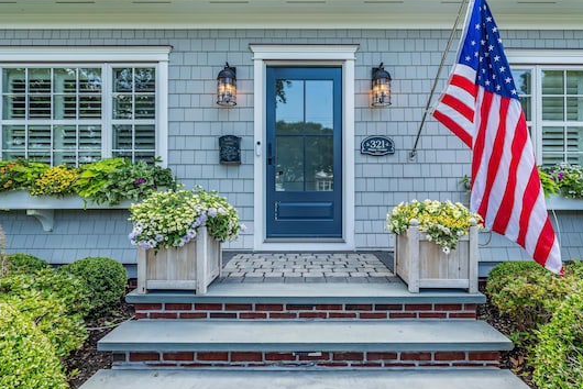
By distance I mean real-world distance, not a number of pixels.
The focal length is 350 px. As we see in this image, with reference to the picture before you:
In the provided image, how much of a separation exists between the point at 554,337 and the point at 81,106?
16.5 ft

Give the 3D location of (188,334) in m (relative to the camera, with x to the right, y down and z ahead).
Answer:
(-0.73, 1.00, 2.52)

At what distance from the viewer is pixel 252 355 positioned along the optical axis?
244 cm

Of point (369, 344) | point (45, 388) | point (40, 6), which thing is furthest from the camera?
point (40, 6)

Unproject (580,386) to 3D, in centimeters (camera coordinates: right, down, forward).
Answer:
(145, 96, 175)

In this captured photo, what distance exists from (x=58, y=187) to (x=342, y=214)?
126 inches

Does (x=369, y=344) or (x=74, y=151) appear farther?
(x=74, y=151)

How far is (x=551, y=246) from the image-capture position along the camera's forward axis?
244 centimetres

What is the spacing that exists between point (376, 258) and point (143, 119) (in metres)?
3.21

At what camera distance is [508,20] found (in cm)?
410

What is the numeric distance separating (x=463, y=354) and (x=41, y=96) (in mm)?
5143

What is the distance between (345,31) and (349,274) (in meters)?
2.86

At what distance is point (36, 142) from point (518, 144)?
5060mm

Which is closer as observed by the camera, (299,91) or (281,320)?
(281,320)

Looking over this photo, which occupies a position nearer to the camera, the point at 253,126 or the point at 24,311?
the point at 24,311

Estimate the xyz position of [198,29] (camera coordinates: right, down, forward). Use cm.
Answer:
(-111, -199, 420)

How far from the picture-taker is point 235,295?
2.75 meters

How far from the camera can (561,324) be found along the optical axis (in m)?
2.00

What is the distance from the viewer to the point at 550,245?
2438 millimetres

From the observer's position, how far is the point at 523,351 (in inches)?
106

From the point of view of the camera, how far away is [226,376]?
7.69ft

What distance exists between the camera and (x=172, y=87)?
4222 millimetres

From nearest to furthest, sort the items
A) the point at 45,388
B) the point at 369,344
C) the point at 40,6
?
the point at 45,388
the point at 369,344
the point at 40,6
